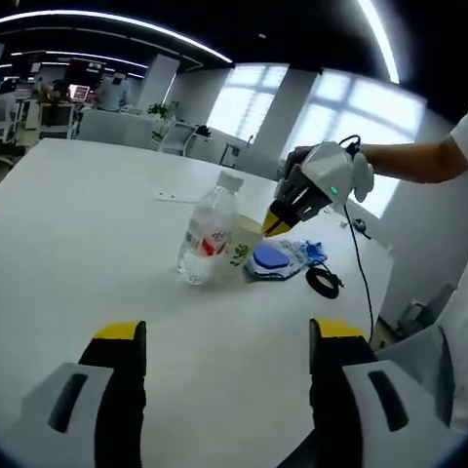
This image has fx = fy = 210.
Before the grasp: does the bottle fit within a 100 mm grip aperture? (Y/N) Y
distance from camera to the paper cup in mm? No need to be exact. about 316 mm
